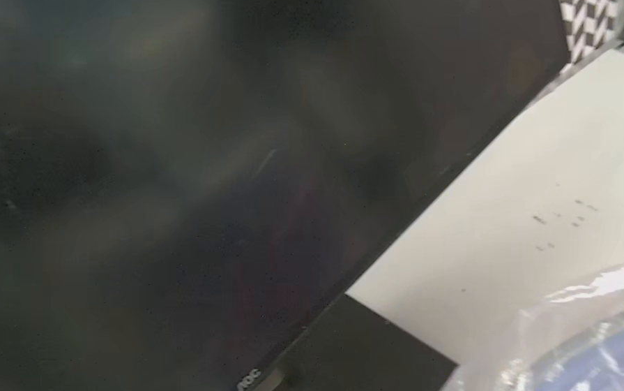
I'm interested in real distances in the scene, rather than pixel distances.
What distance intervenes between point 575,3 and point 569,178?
26.0 cm

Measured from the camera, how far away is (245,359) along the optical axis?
0.26 metres

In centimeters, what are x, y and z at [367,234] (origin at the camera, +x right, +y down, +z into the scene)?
(3.5, 2.3, 27.7)

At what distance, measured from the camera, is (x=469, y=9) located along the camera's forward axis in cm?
26.9

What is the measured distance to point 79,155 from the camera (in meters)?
0.21

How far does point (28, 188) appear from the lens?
203 mm

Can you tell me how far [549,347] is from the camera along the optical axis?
5.31 inches

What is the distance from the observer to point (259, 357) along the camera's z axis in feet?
0.87

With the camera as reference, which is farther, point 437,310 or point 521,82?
point 437,310

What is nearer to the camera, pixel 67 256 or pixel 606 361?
pixel 606 361

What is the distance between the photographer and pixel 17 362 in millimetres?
216

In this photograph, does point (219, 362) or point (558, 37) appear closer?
point (219, 362)

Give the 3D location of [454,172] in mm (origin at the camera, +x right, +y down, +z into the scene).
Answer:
(92, -13, 293)

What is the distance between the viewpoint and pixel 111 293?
0.23 m

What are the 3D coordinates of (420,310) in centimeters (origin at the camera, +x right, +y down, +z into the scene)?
(11.4, 11.2, 46.5)

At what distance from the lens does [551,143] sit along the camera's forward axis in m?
0.56

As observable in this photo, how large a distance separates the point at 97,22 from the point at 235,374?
6.57 inches

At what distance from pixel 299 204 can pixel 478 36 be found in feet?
0.46

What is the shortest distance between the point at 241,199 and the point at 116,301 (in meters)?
0.07

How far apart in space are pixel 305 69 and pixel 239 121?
0.04m

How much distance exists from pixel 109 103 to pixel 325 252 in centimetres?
12.3

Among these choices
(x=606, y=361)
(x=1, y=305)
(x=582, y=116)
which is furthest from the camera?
(x=582, y=116)

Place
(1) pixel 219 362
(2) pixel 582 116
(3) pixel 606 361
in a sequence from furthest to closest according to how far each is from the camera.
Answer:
(2) pixel 582 116 → (1) pixel 219 362 → (3) pixel 606 361
